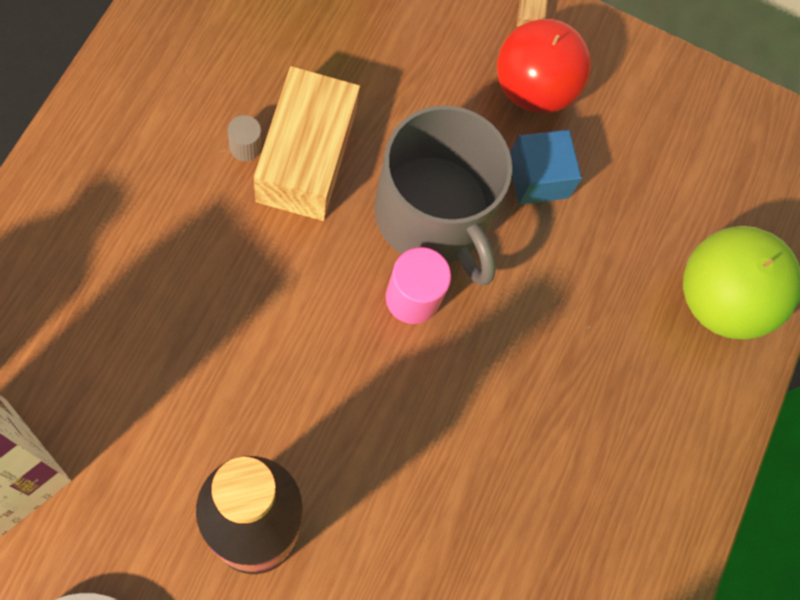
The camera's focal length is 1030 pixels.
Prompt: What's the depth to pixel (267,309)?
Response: 0.763 metres

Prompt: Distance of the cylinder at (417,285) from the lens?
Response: 0.722 metres

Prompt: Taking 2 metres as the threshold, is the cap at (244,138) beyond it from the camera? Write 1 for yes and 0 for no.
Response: 0

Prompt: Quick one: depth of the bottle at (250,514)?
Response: 0.493 metres

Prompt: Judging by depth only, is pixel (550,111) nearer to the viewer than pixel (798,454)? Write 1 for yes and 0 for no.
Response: 1

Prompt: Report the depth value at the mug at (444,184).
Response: 0.805 metres

